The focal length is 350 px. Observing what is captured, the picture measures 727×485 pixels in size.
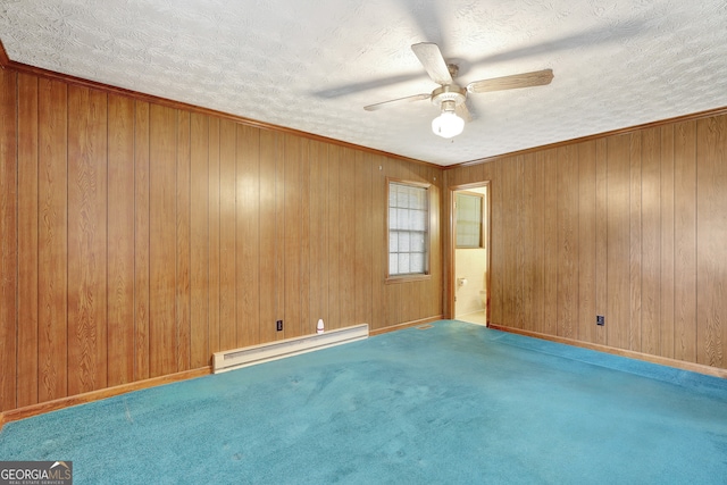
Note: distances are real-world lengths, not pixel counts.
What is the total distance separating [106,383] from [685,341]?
18.0 ft

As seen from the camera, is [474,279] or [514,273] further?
[474,279]

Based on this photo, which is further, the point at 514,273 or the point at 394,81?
the point at 514,273

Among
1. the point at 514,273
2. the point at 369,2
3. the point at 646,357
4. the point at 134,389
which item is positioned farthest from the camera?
the point at 514,273

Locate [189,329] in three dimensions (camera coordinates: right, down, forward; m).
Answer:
(-1.67, 0.84, 3.36)

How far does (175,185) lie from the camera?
3289mm

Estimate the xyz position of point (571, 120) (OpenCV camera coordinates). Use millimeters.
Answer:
(2193, -1279, 3680)

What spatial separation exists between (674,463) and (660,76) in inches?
106

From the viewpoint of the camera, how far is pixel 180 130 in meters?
3.30

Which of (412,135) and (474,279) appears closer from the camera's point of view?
(412,135)

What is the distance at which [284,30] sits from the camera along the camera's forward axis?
2.12 meters

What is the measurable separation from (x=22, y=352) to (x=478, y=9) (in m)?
3.84

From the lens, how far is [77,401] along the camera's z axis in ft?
9.14

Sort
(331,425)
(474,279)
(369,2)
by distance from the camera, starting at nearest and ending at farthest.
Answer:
(369,2)
(331,425)
(474,279)

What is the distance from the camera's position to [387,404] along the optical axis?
2.76 m

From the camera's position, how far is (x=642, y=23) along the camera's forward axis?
203cm

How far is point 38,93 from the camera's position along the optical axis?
2.64 meters

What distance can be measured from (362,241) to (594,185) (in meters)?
2.93

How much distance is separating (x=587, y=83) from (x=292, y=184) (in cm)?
298

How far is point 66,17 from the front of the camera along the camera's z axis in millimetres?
2006

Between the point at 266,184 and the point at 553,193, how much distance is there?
3.64 metres

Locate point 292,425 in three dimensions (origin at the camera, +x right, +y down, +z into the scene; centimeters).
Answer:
(-50, 128, 246)

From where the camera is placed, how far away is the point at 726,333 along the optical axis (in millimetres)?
3369
